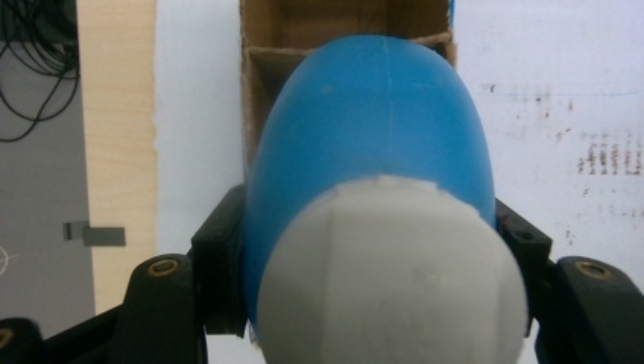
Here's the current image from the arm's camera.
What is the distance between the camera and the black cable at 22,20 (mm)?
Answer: 953 millimetres
